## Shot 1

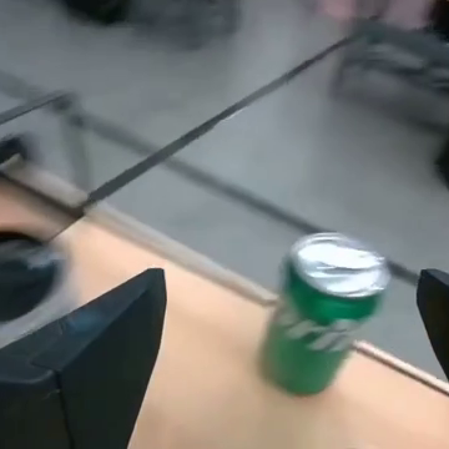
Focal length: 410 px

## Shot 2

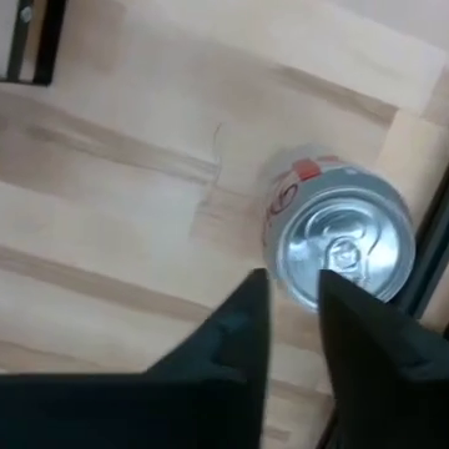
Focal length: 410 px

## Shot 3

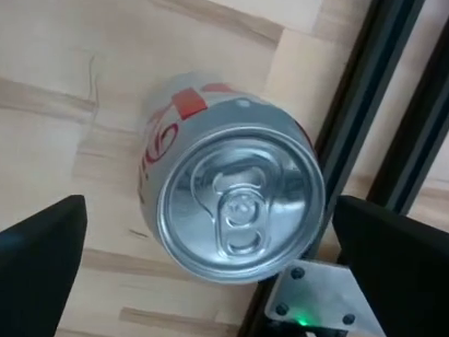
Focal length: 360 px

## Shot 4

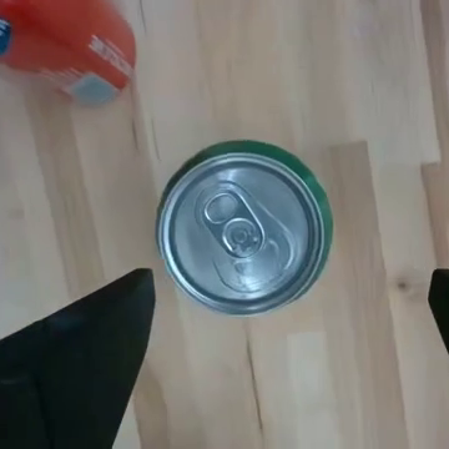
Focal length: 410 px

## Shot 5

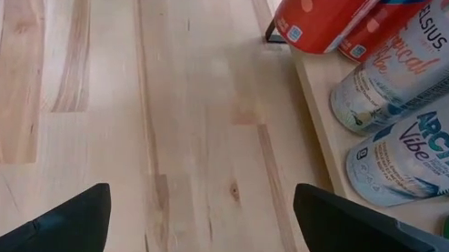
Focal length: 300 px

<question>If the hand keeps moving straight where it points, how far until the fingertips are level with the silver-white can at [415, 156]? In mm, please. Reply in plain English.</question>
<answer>Looking down the gripper's axis, the fingertips are behind the silver-white can at [415, 156] by 75 millimetres.</answer>
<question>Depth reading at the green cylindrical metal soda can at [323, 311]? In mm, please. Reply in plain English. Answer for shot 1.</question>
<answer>The distance between the lens and the green cylindrical metal soda can at [323, 311] is 244 millimetres.</answer>
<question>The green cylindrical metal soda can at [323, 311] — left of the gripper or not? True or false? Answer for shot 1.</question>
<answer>False.</answer>
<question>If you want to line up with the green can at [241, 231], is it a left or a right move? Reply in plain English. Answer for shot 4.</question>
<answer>The green can at [241, 231] is positioned to the gripper's left.</answer>
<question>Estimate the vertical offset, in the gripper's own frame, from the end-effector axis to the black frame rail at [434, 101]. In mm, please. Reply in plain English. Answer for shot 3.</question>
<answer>In the wrist camera image, the vertical offset of the black frame rail at [434, 101] from the gripper's pointing line is 7 millimetres up.</answer>
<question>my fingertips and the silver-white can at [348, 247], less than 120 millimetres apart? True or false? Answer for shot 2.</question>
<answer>True.</answer>
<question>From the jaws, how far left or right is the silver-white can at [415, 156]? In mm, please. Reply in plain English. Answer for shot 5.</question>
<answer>To be in line with the silver-white can at [415, 156], the fingertips should slide 136 millimetres right.</answer>
